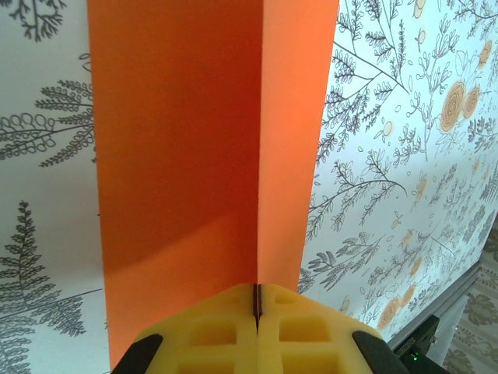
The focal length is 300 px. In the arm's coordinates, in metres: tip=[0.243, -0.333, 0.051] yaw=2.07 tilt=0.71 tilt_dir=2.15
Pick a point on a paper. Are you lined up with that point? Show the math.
Paper: at (179, 156)
Spot straight below the gripper: (199, 251)
Offset right in the image ~ -0.004 m
Offset up in the image ~ 0.039 m
Image right, in the arm's axes = (cos(yaw), sin(yaw)) = (cos(2.07), sin(2.07)) = (-0.479, 0.878)
Image up, in the arm's axes = (-sin(yaw), cos(yaw)) = (-0.878, -0.479)
Move = offset right * image right + offset up * image up = -0.004 * (-0.479, 0.878) + 0.039 * (-0.878, -0.479) = (-0.032, -0.022) m
Target = tip + move = (0.243, -0.333) + (-0.032, -0.022) = (0.211, -0.355) m
Distance to move = sqrt((-0.032)**2 + (-0.022)**2) = 0.039 m
Lined up (within 0.02 m)? 0.039 >= 0.02, so no
